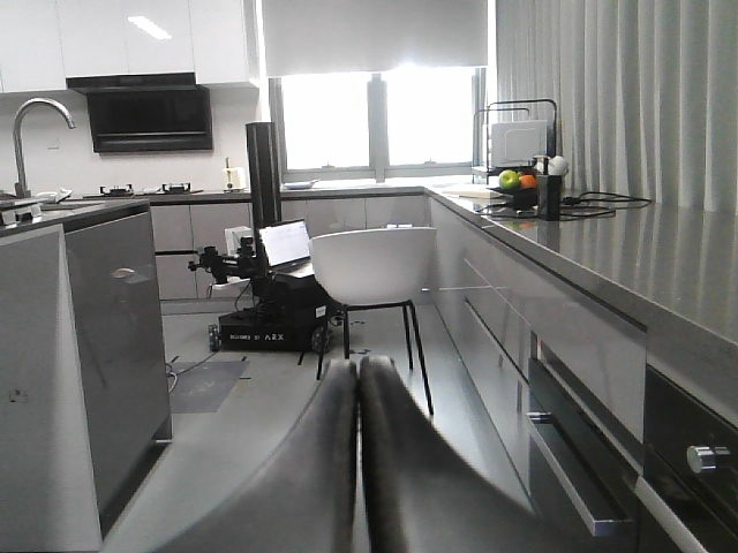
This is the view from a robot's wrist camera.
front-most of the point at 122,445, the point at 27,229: the point at 27,229
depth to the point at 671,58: 1.73 meters
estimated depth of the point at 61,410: 1.53 meters
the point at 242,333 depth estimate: 3.22 meters
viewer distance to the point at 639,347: 0.85 meters
